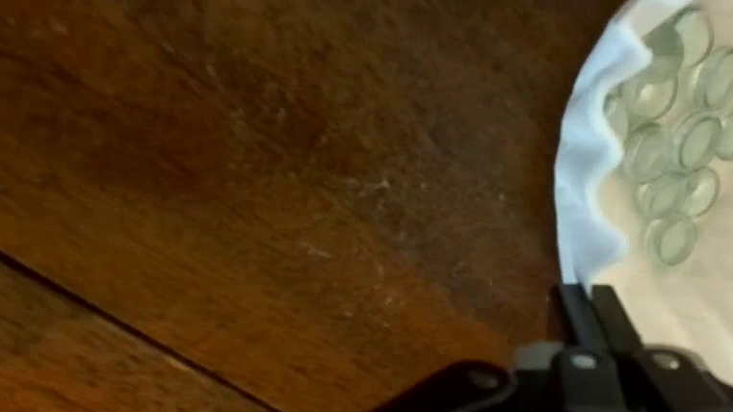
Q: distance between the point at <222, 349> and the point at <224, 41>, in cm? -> Roughly 7.9 cm.
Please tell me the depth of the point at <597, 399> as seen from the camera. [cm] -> Roughly 10.6 cm.
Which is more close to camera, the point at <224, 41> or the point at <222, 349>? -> The point at <224, 41>.
